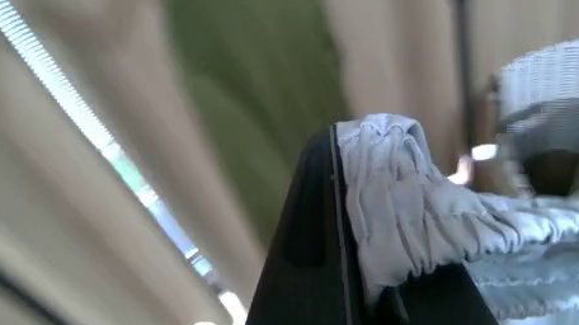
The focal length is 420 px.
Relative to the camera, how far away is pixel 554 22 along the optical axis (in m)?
1.077

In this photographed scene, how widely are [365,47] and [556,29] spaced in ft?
2.182

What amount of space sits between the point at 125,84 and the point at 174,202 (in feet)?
0.882

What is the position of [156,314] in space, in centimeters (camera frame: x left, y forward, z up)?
(30.4, 97.8, -35.0)

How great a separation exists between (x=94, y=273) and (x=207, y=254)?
232mm

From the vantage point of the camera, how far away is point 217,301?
105.9cm

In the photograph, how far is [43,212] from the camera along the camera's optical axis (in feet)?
2.423

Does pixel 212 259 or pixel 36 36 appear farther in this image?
pixel 212 259

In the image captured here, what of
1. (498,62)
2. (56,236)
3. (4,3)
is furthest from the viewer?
(498,62)

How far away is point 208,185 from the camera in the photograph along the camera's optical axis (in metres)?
0.868

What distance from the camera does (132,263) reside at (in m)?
0.874

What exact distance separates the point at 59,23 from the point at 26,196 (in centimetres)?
29.5

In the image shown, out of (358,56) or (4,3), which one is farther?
(358,56)

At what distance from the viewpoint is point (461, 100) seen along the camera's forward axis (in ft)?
3.474

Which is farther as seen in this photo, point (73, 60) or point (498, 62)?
point (498, 62)

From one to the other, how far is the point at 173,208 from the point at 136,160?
14.1 centimetres

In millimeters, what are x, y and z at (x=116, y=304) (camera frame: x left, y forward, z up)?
(370, 914, -304)

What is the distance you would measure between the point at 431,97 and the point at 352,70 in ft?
0.864

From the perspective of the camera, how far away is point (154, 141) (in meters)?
0.762

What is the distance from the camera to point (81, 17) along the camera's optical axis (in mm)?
610

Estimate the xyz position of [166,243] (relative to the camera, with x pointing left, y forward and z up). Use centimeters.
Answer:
(25.5, 89.0, -16.9)

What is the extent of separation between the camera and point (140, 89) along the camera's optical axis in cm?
70.3

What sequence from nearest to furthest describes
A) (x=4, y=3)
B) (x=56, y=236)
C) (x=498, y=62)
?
(x=4, y=3) → (x=56, y=236) → (x=498, y=62)
